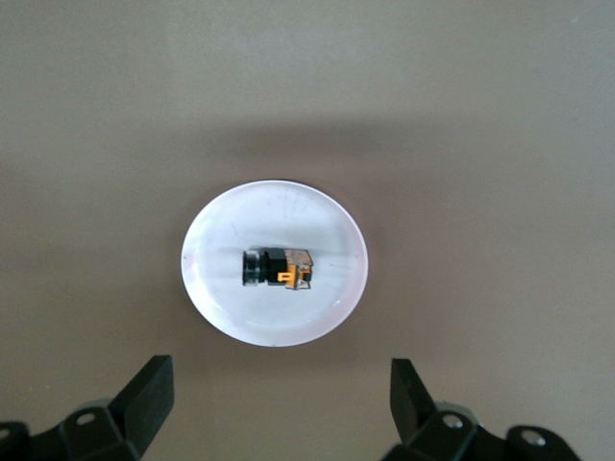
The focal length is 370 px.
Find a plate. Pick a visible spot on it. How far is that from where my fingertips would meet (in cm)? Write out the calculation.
Where the fingertips would meet: at (285, 367), depth ≈ 16.4 cm
Plate: at (261, 213), depth ≈ 36.8 cm
Forward = object depth - fingertip depth = 36.8 - 16.4 = 20.4 cm
Right of the fingertips ≈ -3.7 cm
Down from the fingertips ≈ -7.8 cm
Total distance = √(forward² + right² + down²) = √(20.4² + (-3.7)² + (-7.8)²) = 22.2 cm
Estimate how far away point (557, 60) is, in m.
0.329
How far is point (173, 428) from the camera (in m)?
0.468
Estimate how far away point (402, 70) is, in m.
0.328
